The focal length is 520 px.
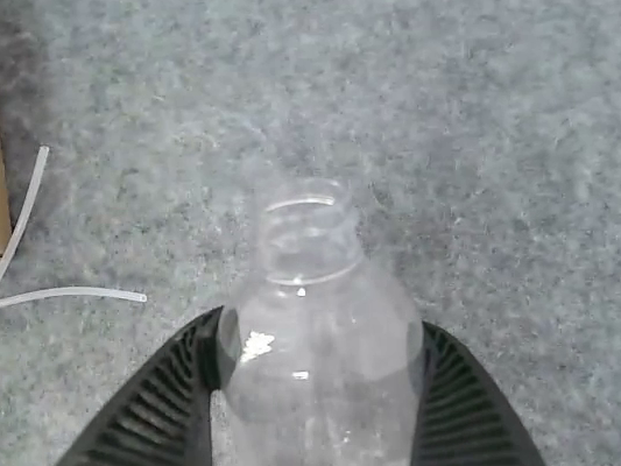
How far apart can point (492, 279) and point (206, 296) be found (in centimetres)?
11.6

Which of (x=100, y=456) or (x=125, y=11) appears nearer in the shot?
(x=100, y=456)

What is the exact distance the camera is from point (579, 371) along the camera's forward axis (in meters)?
0.197

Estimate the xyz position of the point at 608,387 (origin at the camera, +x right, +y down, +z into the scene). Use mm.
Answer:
(113, 58, 195)

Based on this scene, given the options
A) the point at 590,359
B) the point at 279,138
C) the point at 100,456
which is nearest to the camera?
the point at 100,456

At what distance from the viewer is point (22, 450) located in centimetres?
21.0

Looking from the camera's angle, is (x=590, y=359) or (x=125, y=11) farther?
(x=125, y=11)

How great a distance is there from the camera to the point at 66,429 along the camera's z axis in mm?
210

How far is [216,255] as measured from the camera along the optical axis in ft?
0.722

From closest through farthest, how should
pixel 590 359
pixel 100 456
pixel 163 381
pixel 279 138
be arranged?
pixel 100 456, pixel 163 381, pixel 590 359, pixel 279 138

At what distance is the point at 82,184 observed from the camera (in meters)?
0.231

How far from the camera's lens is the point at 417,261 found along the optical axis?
21.2 cm

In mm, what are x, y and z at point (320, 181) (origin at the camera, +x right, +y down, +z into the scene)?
(4, -22, 222)

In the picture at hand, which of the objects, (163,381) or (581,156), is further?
(581,156)

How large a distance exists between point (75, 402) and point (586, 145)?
0.766ft

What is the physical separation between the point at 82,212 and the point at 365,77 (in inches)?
5.32

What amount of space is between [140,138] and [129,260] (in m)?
0.054

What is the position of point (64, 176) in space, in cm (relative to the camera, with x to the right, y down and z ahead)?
(-10.6, -2.4, 23.2)

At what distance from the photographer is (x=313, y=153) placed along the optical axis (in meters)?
0.225

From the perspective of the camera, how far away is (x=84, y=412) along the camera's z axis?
21.1cm

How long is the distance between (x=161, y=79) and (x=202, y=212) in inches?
2.56

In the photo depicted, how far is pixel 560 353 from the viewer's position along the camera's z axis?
0.654ft

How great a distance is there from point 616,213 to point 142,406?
19.5cm
